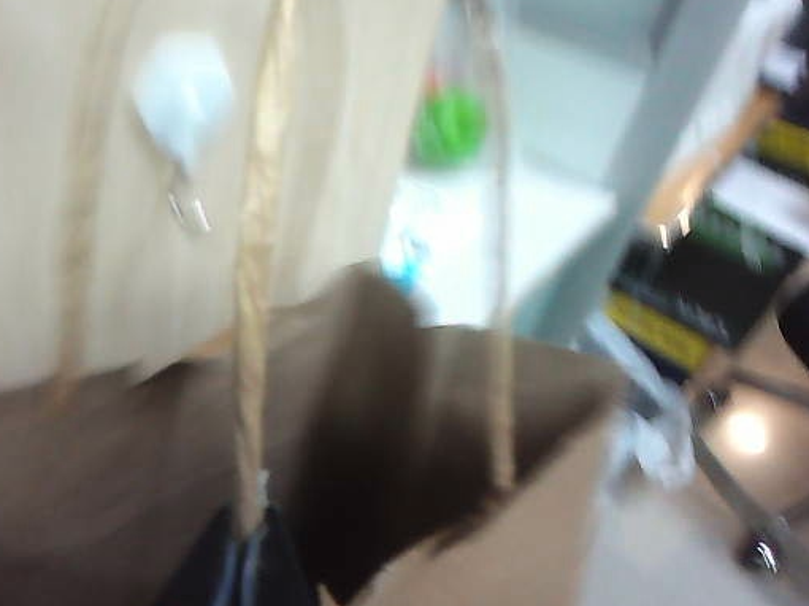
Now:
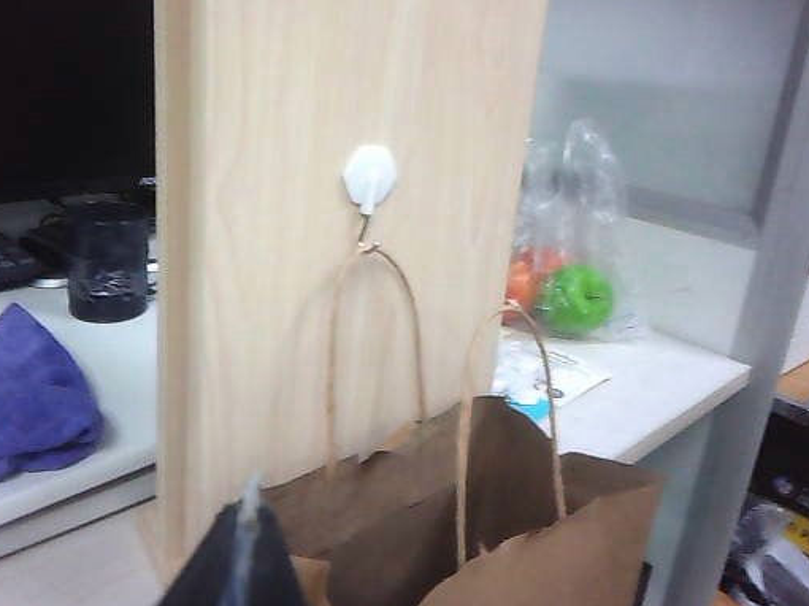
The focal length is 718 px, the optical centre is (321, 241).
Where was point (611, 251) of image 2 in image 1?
[492, 68]
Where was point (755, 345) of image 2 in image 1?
[629, 177]
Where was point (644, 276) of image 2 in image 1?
[523, 95]
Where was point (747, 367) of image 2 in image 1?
[616, 194]
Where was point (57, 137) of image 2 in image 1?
out of view
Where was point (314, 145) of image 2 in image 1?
[67, 53]
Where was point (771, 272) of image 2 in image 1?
[659, 98]
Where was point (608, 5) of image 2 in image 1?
out of view
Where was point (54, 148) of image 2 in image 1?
out of view
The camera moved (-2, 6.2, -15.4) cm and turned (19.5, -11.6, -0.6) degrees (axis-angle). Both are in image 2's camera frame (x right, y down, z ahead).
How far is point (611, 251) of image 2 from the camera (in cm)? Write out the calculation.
In image 1: (492, 68)
Lens distortion: small
Corrected for the turn = (492, 68) rotated by (-19.5, 11.6, 0.6) degrees = (651, 316)
Shift in y = 316 − 251 = 65 px
Pixels from centre = 316 − 241 = 75 px
Depth = (focal length × move down − pixels from centre × move ahead) / shift = (718 × 6.2 − 75 × (-15.4)) / 65 = (4451.6 − (-1155)) / 65 = 5606.6 / 65 = 86.3 cm
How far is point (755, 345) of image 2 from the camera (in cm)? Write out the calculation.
In image 1: (629, 177)
Lens distortion: small
Corrected for the turn = (629, 177) rotated by (-19.5, 11.6, 0.6) degrees = (834, 438)
Shift in y = 438 − 345 = 93 px
Pixels from centre = 438 − 241 = 197 px
Depth = (focal length × move down − pixels from centre × move ahead) / shift = (718 × 6.2 − 197 × (-15.4)) / 93 = (4451.6 − (-3033.8)) / 93 = 7485.4 / 93 = 80.5 cm
